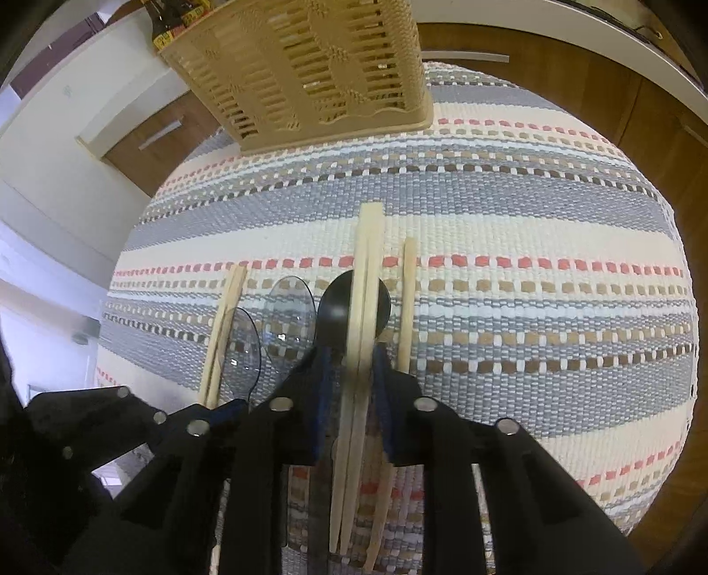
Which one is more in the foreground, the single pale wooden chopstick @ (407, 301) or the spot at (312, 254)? single pale wooden chopstick @ (407, 301)
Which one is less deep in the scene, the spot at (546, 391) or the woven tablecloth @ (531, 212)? spot at (546, 391)
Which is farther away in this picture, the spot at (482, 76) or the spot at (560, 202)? spot at (482, 76)
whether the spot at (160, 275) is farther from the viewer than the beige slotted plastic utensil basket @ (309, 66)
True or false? True
